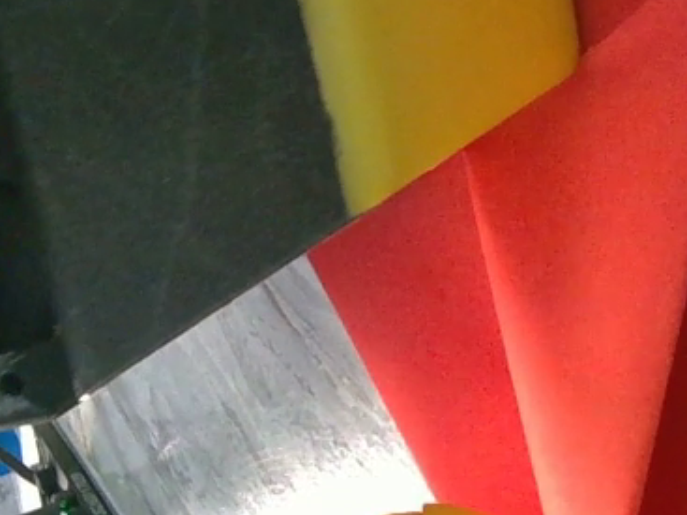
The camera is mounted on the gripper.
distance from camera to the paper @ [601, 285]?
Looks like 9.3 centimeters.

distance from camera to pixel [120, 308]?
Looks like 7.2 centimeters.

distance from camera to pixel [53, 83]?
Looks like 6.6 centimeters.

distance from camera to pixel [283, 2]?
Looks like 6.8 centimeters.

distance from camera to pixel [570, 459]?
Looks like 10.4 centimeters.

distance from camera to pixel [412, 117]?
Looks like 7.2 centimeters.

